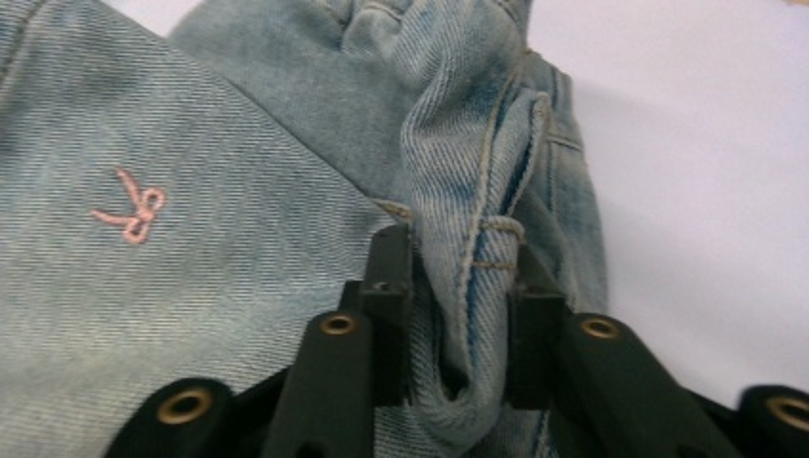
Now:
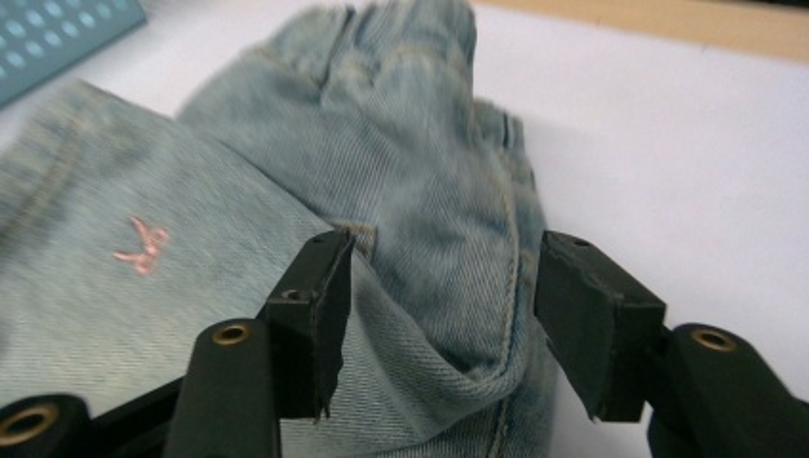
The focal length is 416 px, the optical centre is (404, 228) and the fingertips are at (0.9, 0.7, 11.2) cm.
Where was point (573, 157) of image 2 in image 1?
[631, 130]
